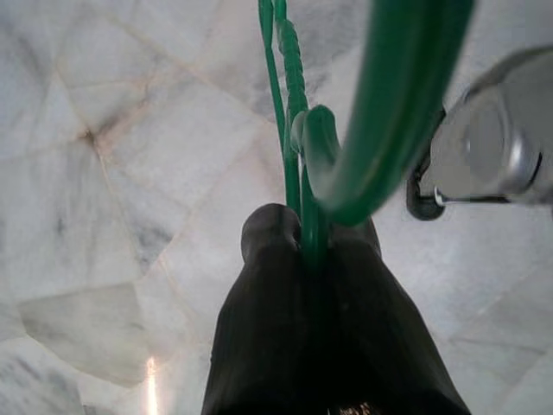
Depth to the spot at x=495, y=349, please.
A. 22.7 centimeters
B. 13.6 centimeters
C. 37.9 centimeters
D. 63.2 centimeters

D. 63.2 centimeters

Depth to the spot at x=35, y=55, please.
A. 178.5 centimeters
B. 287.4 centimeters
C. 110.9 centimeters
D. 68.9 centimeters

D. 68.9 centimeters

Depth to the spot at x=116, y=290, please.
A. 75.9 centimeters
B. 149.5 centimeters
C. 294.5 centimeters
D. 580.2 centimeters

A. 75.9 centimeters

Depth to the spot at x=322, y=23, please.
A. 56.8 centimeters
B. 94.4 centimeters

A. 56.8 centimeters

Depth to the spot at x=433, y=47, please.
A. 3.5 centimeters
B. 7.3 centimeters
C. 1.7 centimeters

B. 7.3 centimeters

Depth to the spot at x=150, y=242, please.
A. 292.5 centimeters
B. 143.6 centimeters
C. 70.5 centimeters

C. 70.5 centimeters

